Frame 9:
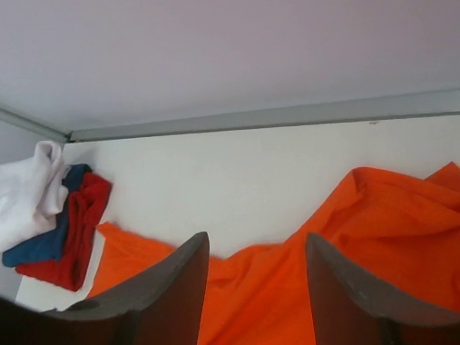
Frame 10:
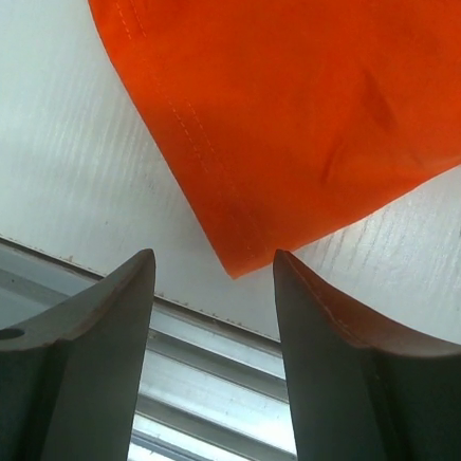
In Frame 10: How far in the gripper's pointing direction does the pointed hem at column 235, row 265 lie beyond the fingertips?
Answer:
1.2 centimeters
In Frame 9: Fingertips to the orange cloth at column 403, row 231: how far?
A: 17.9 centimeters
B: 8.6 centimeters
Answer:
A
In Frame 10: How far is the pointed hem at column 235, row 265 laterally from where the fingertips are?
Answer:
1.0 centimeters right
